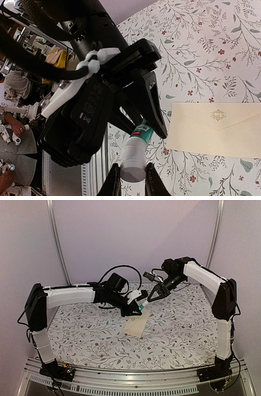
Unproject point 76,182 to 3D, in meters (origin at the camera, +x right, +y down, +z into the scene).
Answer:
(-0.208, 0.324, 0.431)

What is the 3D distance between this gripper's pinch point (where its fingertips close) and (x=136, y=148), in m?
0.016

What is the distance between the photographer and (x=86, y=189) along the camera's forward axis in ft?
1.286

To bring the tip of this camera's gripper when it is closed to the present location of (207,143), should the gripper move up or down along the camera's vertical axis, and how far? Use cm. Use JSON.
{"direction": "down", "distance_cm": 4.2}

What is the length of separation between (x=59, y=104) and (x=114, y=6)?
688 mm

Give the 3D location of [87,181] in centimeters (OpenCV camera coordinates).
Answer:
(-14.6, 28.7, 39.8)

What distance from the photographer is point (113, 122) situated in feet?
0.471

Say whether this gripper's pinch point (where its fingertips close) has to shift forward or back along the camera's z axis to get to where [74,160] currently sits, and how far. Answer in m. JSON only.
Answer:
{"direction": "back", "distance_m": 0.036}

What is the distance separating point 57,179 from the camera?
512 millimetres

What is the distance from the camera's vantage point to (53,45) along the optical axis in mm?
1253

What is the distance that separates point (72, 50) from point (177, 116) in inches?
29.73

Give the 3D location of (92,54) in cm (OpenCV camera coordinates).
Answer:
(-2.2, -2.5, 7.7)

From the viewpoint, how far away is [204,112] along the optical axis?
26.9 centimetres

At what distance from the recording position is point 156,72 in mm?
388

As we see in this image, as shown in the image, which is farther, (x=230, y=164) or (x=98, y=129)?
(x=230, y=164)

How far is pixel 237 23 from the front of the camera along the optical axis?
27.0 centimetres

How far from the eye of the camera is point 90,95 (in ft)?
0.231

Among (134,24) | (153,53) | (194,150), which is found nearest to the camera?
(153,53)

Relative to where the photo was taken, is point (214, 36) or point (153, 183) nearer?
point (153, 183)

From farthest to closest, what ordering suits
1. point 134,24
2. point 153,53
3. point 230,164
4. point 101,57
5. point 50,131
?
point 134,24 → point 230,164 → point 153,53 → point 101,57 → point 50,131

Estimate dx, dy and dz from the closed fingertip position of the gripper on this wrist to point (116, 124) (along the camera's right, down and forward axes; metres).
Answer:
(-0.016, -0.023, 0.052)

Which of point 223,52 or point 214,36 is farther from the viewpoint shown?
point 214,36

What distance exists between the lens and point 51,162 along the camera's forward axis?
590mm

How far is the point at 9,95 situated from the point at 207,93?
121.50 inches

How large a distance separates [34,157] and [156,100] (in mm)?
930

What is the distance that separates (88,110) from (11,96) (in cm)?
307.2

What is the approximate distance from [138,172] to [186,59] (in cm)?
32.8
